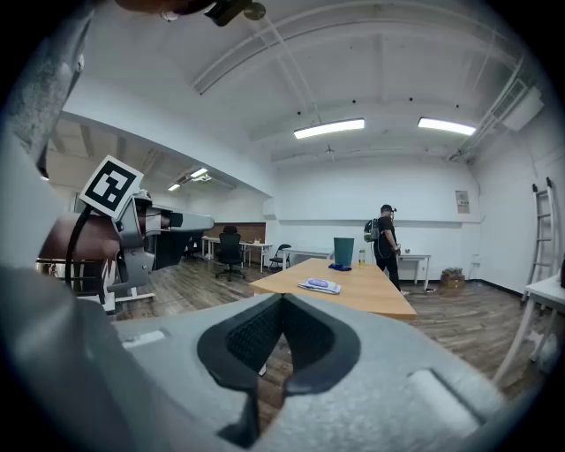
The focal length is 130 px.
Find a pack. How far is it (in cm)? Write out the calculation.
Position in the image: (319, 285)
Edge pixels: (302, 282), (340, 289)
Size in pixels = sqrt((340 - 302)^2 + (289 - 282)^2) = 39 px
Physical size ≈ 20.1 cm
Distance = focal length * physical size / size in pixels = 130 * 20.1 / 39 = 67.0 cm
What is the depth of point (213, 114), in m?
1.769
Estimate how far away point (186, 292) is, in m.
1.712
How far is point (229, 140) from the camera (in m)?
2.211
